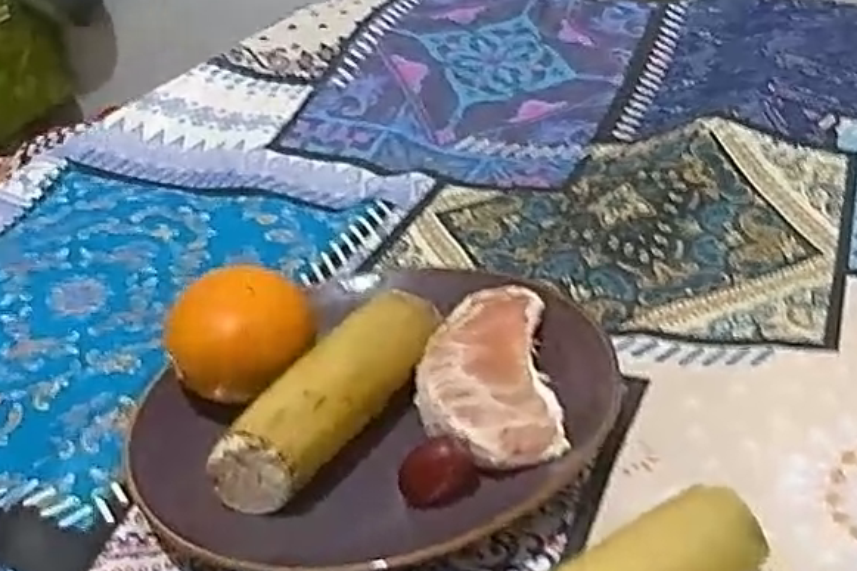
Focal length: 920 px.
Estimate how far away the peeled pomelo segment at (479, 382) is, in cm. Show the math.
Real size ~ 4.7 cm
Edges: (416, 394), (539, 371)
Apparent size = sqrt((539 - 416)**2 + (394 - 371)**2) = 125 px
Depth = focal length * real size / apparent size = 920 * 4.7 / 125 = 34.6 cm
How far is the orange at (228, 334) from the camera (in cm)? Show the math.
Real size ~ 5.9 cm
Edges: (180, 378), (290, 281)
Apparent size = sqrt((290 - 180)**2 + (378 - 281)**2) = 147 px
Depth = focal length * real size / apparent size = 920 * 5.9 / 147 = 36.9 cm
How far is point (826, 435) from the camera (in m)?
0.329
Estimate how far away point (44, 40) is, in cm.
140.7
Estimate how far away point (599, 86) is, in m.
0.578
